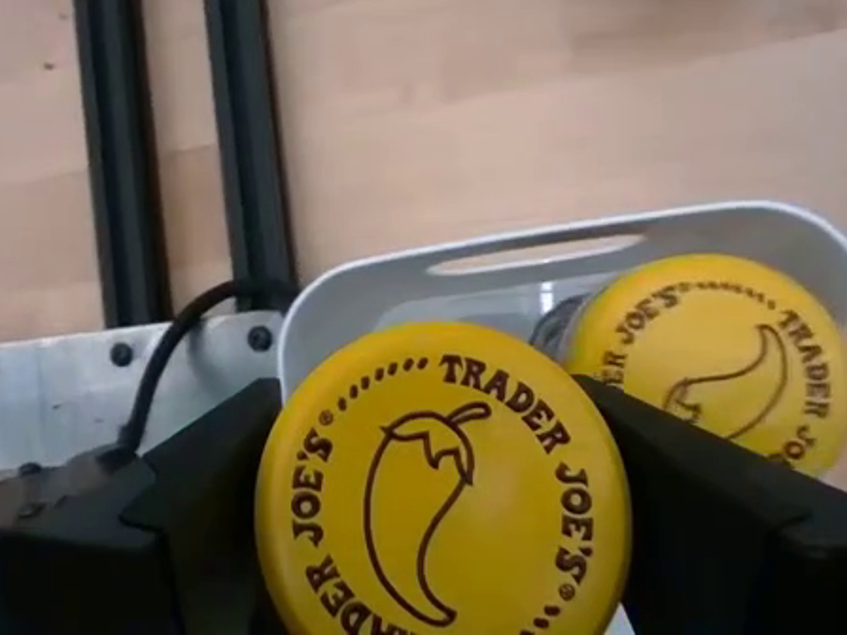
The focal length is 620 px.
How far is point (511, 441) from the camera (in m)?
0.076
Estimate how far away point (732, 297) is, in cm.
11.0
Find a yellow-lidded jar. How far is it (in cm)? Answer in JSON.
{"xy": [441, 494], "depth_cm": 7.5}
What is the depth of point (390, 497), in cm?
7.5
